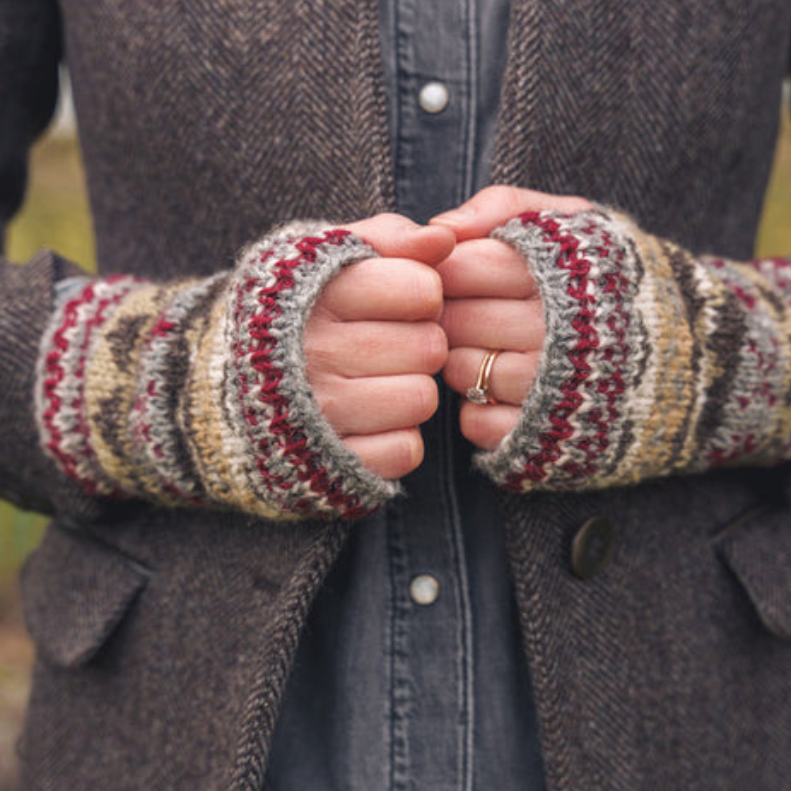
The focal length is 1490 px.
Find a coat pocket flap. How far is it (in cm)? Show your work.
Location: (76, 595)
Endpoints: (55, 665), (94, 539)
Apparent size = sqrt((94 - 55)^2 + (665 - 539)^2) = 132 px
Actual size ≈ 5.6 cm
Distance from the camera = focal length * actual size / apparent size = 1490 * 5.6 / 132 = 63.2 cm
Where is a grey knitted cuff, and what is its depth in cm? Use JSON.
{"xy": [672, 356], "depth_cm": 55.3}
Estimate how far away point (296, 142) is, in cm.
57.0
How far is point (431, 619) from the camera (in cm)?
59.5
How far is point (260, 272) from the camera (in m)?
0.521
